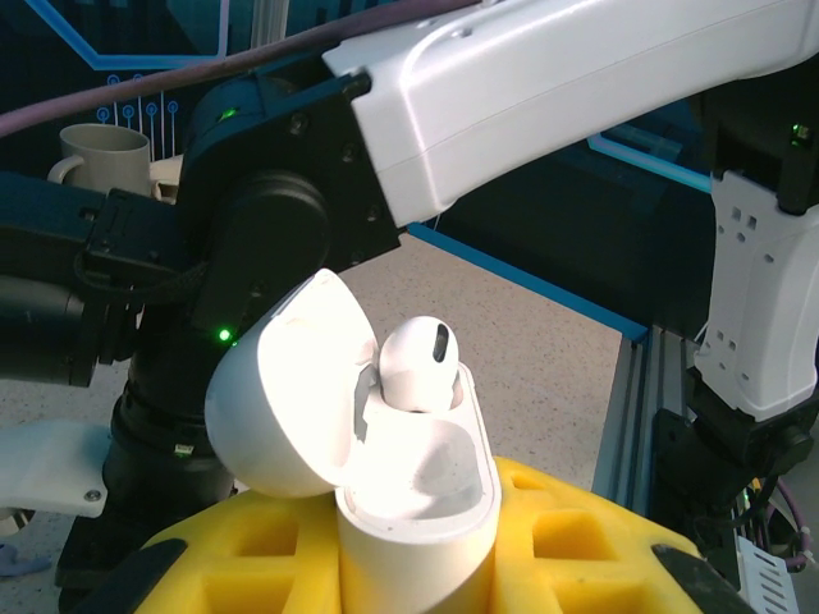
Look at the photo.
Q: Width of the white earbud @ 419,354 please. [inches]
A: 0.5 in.
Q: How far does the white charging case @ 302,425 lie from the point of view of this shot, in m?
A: 0.066 m.
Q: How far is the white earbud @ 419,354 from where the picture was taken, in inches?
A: 3.1 in.
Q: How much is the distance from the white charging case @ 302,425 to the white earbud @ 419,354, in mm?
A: 22 mm.
